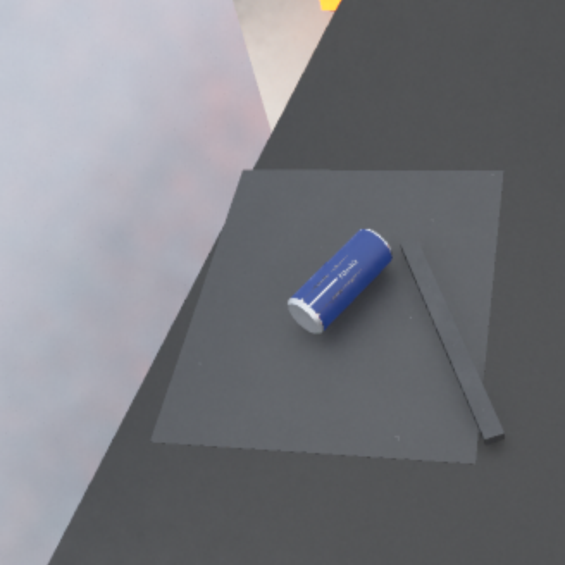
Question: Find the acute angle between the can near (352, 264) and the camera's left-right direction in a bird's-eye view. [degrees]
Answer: 47 deg

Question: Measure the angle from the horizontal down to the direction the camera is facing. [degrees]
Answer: 48 deg

